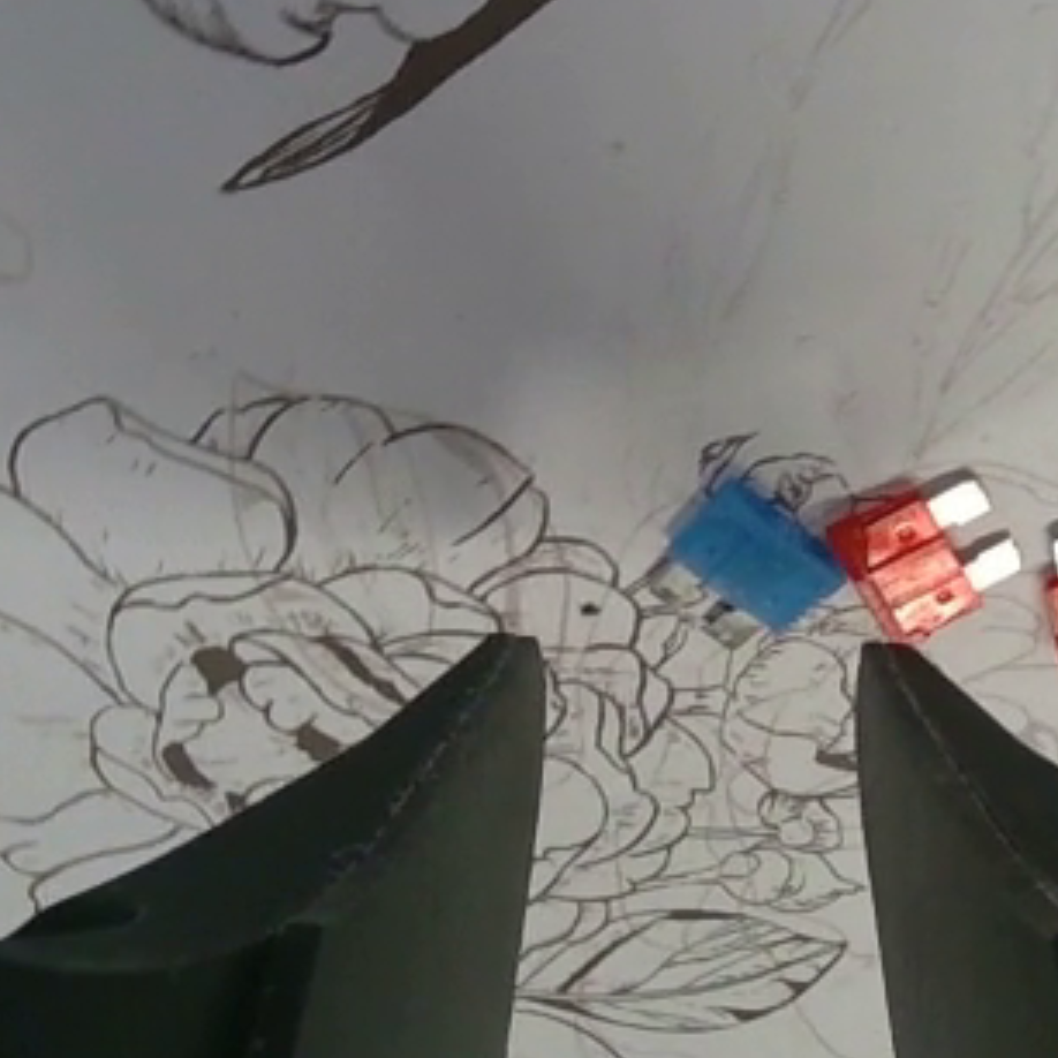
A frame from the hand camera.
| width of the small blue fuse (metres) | 0.019 |
